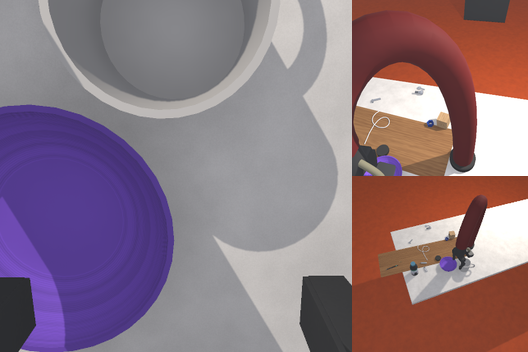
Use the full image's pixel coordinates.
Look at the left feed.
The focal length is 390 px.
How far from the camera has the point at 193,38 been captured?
19.8 centimetres

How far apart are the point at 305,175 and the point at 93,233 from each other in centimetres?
12.4

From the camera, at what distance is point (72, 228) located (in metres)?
0.225

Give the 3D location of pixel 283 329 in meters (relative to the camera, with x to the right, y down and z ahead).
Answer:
(0.067, 0.096, 0.241)

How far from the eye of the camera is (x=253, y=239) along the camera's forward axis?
0.745 feet

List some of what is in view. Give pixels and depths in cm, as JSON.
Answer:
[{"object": "bowl", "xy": [55, 222], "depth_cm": 22.5}, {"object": "mug", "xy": [160, 40], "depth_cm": 19.9}]

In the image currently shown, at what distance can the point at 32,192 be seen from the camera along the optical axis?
0.221 m

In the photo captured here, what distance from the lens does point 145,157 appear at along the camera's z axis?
0.716 feet

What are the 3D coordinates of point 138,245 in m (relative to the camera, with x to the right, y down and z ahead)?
(-0.021, 0.039, 0.219)

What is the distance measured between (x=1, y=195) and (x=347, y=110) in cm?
19.5

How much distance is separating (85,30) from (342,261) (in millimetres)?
188

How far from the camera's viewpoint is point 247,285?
0.769ft

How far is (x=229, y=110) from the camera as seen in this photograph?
0.688 feet

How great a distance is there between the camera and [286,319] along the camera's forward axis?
9.40 inches

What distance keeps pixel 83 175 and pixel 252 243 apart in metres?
0.103
